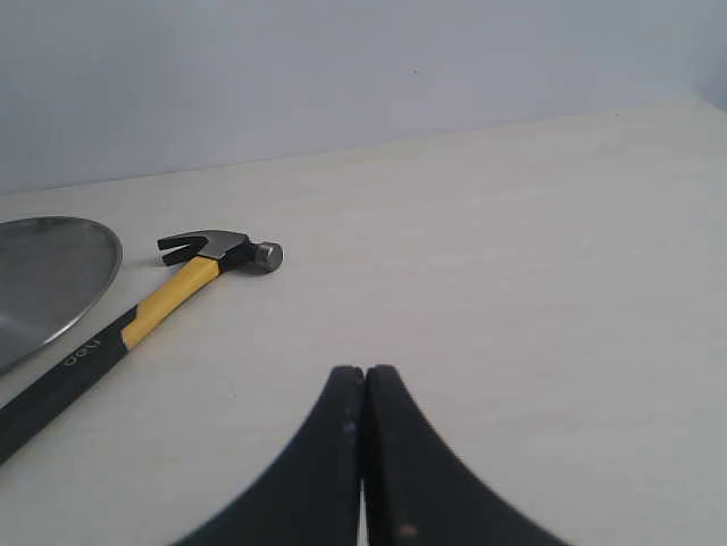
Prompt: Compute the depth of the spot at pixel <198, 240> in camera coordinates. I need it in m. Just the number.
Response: 0.497

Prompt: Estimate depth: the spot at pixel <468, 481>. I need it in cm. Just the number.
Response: 7.5

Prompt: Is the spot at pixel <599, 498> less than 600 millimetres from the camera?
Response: yes

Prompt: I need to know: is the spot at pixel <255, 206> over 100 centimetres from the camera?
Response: no

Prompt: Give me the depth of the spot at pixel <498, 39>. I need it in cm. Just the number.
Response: 61.9

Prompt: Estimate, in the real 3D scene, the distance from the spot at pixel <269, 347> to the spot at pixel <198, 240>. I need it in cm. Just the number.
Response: 14.7

